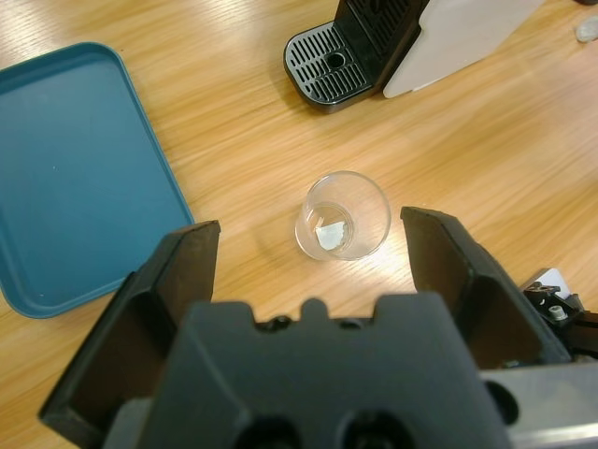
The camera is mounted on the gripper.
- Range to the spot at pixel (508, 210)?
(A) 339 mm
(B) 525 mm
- (A) 339 mm
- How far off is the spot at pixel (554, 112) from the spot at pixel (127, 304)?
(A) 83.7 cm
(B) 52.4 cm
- (B) 52.4 cm
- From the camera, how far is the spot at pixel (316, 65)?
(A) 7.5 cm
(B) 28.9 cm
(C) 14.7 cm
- (B) 28.9 cm
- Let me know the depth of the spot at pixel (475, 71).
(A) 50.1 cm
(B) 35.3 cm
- (B) 35.3 cm
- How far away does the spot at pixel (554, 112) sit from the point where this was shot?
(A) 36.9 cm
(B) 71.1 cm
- (A) 36.9 cm
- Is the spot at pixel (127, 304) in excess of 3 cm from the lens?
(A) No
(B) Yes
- (B) Yes
